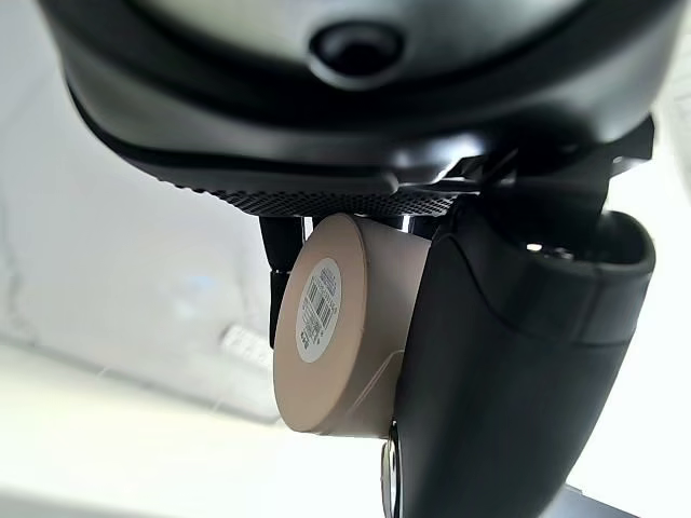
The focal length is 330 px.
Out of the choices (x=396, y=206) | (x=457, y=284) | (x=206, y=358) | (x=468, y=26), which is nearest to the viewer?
(x=468, y=26)

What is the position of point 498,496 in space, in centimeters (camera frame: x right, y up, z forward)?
(3.1, -5.0, 7.3)

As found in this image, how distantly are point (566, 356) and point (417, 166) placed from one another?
0.147 feet

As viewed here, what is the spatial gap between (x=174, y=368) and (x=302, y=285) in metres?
0.795

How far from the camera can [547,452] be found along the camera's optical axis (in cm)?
6.9

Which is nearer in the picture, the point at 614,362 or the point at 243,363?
the point at 614,362

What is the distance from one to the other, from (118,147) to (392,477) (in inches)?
3.93

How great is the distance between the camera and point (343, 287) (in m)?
0.094

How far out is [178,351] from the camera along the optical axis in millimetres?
763

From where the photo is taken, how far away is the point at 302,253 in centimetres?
11.7

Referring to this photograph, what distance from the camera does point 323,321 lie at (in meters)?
0.099

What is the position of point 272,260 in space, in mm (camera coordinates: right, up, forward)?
(-39, 5, 142)

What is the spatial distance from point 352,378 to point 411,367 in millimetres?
16

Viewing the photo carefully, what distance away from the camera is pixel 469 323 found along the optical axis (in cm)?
6.5

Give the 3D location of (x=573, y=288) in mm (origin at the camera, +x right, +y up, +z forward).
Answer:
(36, -3, 55)

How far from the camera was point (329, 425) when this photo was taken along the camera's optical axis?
88mm

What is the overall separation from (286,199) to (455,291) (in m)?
0.052

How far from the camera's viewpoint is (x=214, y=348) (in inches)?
31.74

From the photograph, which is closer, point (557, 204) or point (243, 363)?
point (557, 204)

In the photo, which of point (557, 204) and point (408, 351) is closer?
point (557, 204)

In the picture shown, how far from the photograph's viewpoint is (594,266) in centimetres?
5.5

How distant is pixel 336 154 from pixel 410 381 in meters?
0.056

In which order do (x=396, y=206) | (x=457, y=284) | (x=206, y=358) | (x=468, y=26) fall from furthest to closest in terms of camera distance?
(x=206, y=358) → (x=396, y=206) → (x=457, y=284) → (x=468, y=26)
